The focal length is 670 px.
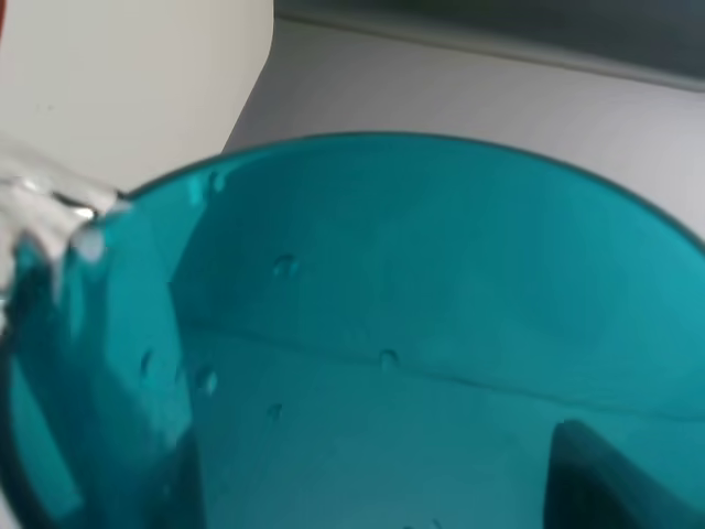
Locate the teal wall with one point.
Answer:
[386,358]

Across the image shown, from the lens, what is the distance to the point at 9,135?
10.17 inches

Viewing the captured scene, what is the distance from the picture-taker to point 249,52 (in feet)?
1.663
